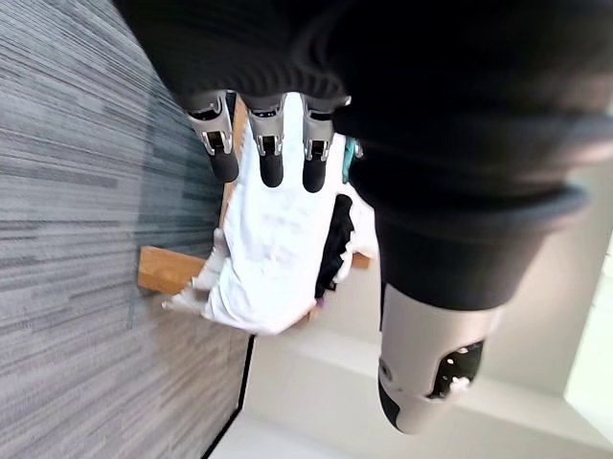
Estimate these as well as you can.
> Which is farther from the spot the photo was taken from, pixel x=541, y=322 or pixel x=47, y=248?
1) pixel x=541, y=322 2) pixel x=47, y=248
1) pixel x=541, y=322
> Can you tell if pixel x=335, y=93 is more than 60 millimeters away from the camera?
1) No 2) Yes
2) Yes
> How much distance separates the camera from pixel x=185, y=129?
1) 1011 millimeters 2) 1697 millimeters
1) 1011 millimeters
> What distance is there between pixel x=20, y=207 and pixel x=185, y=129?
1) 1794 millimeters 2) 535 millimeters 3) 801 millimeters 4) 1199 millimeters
2) 535 millimeters
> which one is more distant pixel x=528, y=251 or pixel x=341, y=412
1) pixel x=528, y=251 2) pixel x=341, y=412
2) pixel x=341, y=412
